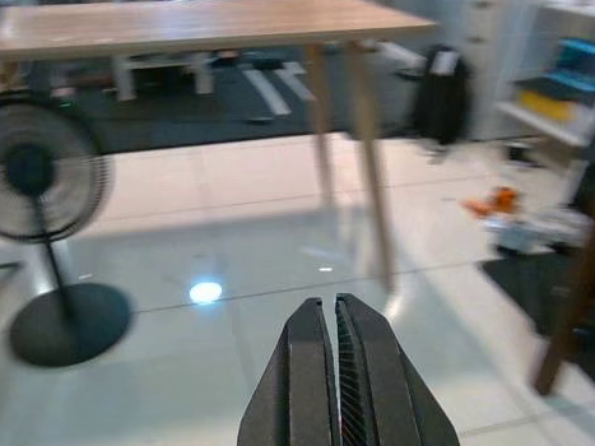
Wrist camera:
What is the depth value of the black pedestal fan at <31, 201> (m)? 1.012 m.
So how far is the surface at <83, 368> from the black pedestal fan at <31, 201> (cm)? 39.0 cm.
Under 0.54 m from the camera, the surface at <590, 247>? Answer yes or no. No.
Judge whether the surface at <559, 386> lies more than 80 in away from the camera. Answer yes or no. No.
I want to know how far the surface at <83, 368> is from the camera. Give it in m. 1.125 m.
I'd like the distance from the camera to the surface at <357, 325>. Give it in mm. 92 mm.
